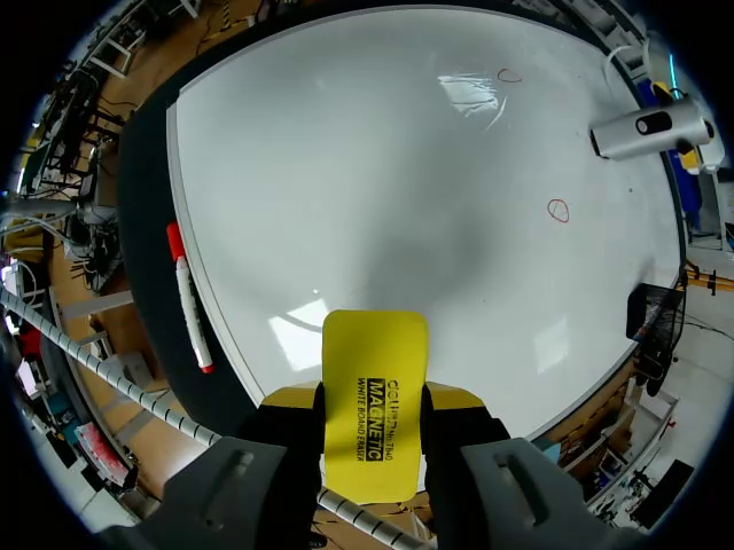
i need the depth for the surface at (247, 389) Its depth is about 0.195 m.
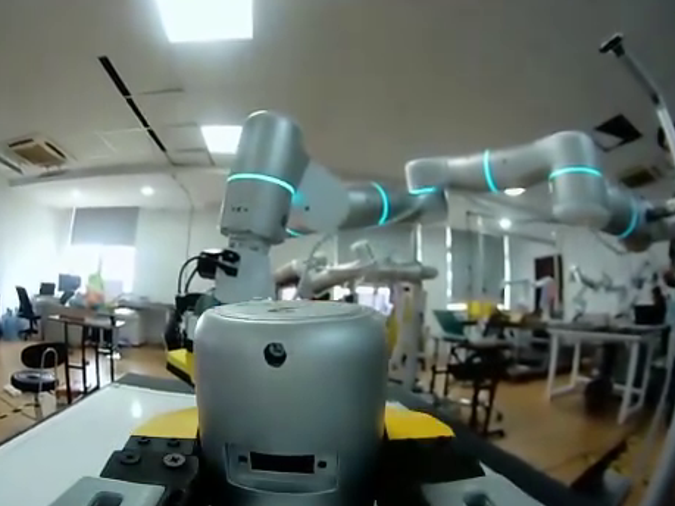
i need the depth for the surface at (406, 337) Its depth is about 2.222 m.
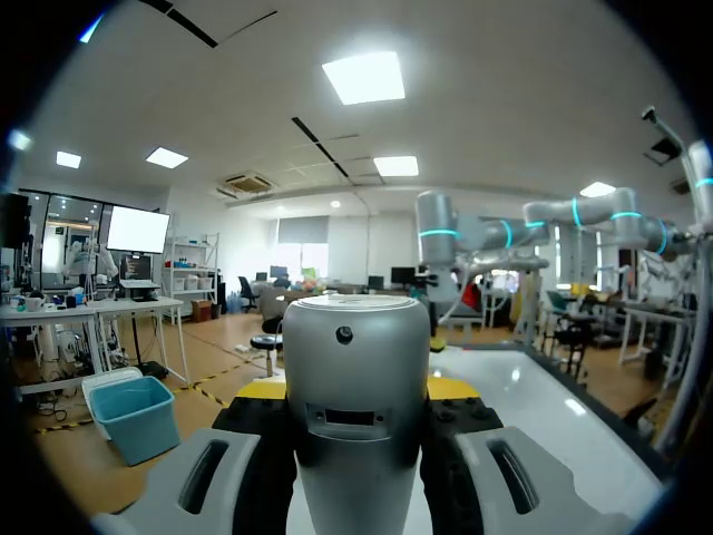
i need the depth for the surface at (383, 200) Its depth is about 4.527 m.
